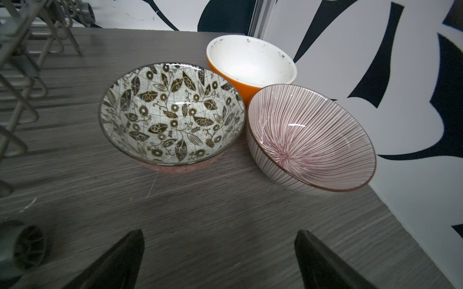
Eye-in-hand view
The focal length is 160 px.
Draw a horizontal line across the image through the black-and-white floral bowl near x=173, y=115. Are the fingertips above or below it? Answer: below
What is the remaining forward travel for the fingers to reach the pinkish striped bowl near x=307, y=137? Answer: ~0.107 meters
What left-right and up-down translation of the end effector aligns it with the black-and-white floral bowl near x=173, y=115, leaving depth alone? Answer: left by 0.059 meters, then up by 0.034 meters
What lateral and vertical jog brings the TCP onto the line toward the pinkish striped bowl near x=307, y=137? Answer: right by 0.095 meters, then up by 0.014 meters
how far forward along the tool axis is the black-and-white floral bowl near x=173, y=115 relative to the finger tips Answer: ~0.118 meters
